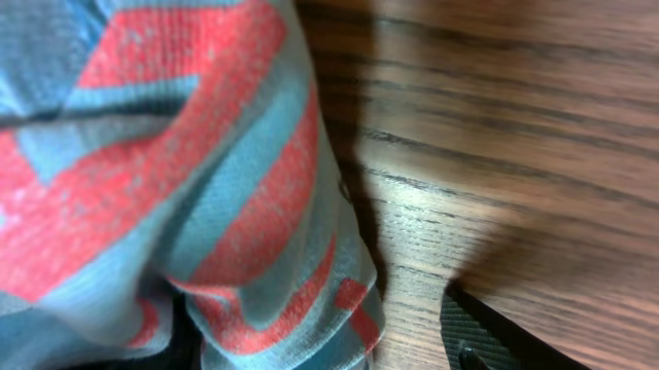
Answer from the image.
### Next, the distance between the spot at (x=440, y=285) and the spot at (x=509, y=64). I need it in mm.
61 mm

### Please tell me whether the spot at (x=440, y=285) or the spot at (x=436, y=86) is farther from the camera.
The spot at (x=440, y=285)

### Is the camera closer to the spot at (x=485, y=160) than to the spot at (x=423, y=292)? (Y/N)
Y

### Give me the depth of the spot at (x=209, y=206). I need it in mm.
56 mm

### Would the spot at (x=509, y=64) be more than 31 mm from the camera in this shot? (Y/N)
Y

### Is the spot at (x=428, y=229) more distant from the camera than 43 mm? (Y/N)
Y

